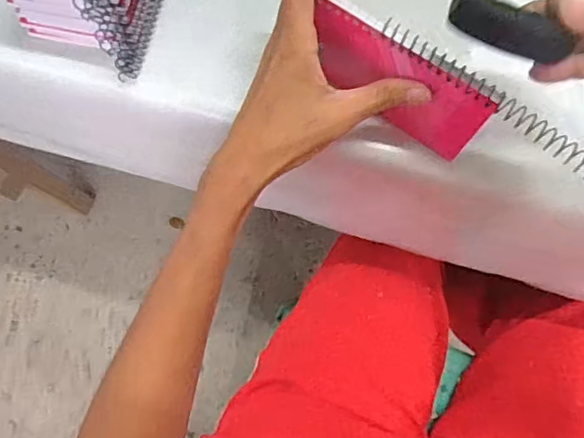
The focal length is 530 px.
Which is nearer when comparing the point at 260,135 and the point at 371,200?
the point at 260,135

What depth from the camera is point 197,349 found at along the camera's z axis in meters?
0.337

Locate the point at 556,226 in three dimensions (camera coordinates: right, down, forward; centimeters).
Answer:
(19.8, 0.3, 42.2)

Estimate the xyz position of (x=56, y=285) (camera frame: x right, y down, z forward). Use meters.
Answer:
(-0.486, 0.134, 1.076)

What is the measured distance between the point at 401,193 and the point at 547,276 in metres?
0.200

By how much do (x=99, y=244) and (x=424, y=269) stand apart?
74.9 cm

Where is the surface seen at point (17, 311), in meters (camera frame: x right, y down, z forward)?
(-0.556, 0.184, 1.055)

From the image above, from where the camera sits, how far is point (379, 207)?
448 mm

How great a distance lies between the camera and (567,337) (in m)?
0.534

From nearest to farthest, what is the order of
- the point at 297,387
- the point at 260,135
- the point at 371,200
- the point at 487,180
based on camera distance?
the point at 260,135 → the point at 487,180 → the point at 371,200 → the point at 297,387

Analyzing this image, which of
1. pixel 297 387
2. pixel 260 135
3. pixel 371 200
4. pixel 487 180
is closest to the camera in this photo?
pixel 260 135

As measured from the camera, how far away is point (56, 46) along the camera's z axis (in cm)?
36.9

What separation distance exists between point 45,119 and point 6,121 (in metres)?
0.049

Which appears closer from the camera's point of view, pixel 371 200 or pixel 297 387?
pixel 371 200

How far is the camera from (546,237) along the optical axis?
44.9 cm

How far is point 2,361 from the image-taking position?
1.030 m

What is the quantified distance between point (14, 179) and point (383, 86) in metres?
0.886

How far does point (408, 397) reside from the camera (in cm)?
52.9

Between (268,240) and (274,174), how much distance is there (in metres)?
0.832

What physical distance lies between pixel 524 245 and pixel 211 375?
73.8 cm

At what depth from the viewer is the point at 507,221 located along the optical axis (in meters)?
0.439

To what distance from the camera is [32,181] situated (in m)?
1.012
